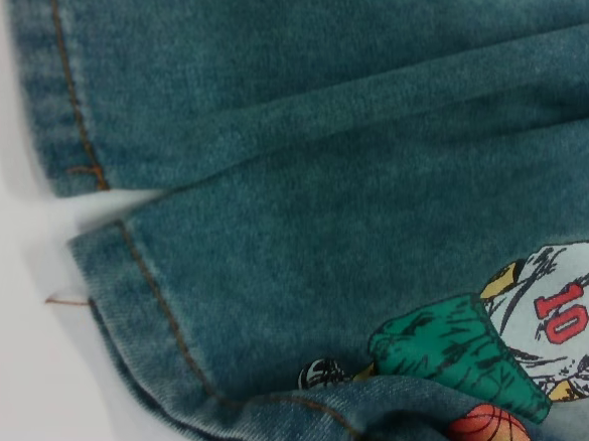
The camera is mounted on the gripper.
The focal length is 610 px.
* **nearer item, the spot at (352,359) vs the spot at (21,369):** spot at (21,369)
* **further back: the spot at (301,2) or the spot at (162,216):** spot at (301,2)
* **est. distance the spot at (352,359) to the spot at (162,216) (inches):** 3.2
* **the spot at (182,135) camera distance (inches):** 7.7
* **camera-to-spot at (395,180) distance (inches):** 8.7
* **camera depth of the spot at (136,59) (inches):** 7.8
